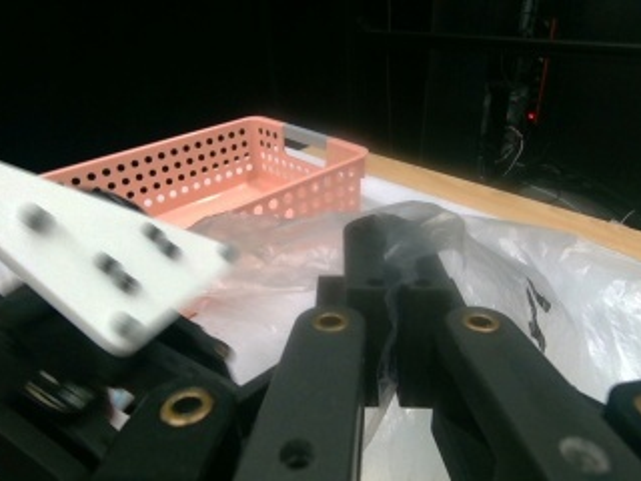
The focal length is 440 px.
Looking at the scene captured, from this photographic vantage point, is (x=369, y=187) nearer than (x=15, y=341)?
No

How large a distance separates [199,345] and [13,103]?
97.8 cm

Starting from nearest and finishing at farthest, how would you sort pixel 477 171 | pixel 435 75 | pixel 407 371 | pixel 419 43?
pixel 407 371 < pixel 419 43 < pixel 435 75 < pixel 477 171

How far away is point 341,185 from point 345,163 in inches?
0.87

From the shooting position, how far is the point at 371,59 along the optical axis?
4.624ft

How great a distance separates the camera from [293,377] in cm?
6.1

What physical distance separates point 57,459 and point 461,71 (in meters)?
1.588

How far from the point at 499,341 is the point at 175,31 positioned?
4.077 feet

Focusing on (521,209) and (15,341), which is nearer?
(15,341)

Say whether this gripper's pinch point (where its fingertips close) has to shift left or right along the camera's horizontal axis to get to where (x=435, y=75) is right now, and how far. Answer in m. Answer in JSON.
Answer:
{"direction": "right", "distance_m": 0.358}

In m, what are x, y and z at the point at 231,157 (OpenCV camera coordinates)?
(-0.110, -0.104, 0.550)

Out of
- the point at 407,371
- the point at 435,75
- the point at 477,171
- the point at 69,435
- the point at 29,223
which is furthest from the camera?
the point at 477,171

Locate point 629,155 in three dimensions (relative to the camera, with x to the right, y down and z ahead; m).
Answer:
(1.131, -0.311, 1.516)

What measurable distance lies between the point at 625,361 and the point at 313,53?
4.406 feet

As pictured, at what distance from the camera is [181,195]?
1.718ft

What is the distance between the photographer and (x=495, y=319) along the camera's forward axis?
72 mm

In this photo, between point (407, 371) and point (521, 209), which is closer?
point (407, 371)

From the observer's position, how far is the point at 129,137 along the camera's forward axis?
3.644ft

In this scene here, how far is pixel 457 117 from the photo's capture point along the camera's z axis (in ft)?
5.080

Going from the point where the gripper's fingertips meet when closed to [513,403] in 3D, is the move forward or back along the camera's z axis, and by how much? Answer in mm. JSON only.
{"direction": "back", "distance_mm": 58}

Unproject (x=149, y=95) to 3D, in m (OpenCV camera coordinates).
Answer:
(-0.427, -0.365, 1.115)

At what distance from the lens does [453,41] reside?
107.5 cm

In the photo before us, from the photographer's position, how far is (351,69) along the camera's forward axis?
142.6cm

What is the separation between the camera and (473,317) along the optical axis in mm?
73

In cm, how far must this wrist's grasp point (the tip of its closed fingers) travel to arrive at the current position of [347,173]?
30.5

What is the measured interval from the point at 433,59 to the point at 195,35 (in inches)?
27.74

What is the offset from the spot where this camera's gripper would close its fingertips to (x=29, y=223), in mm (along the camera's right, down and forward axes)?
(-92, -11, 6)
